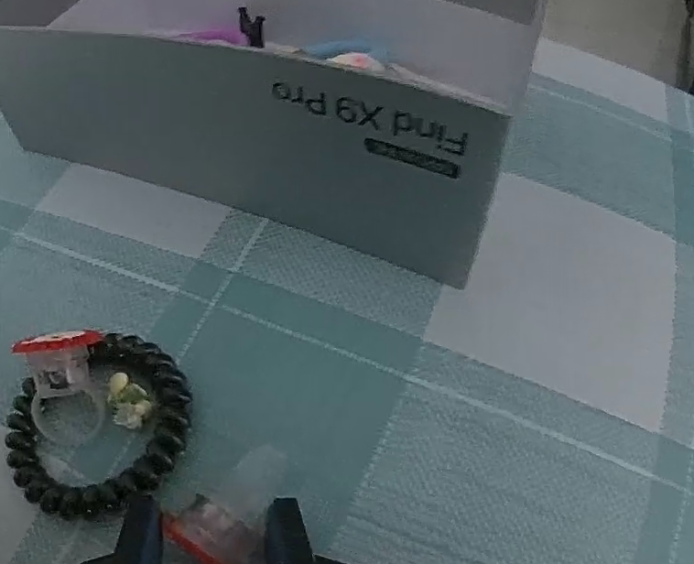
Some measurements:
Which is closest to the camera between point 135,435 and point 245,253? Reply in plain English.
Point 135,435 sits closer.

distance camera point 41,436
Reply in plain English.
Close to 131mm.

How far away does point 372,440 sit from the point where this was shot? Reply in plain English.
About 135mm from the camera.

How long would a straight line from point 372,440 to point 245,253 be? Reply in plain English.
Best guess: 69mm.

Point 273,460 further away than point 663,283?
no

